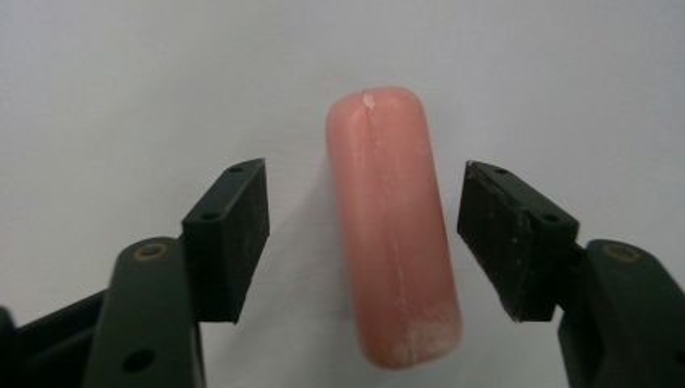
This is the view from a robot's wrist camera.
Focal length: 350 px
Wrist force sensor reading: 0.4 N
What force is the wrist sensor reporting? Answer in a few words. 0.4 N
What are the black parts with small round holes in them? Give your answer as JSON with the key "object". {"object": "gripper fingers"}
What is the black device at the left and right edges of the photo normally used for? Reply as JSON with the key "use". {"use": "grasping and holding objects"}
I want to know how far the pink sausage seen at (391, 227) is from the camera. Give it in centimeters. About 9.7 cm
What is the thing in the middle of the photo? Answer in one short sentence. It is a pink rod with rounded ends that looks like a toy sausage.
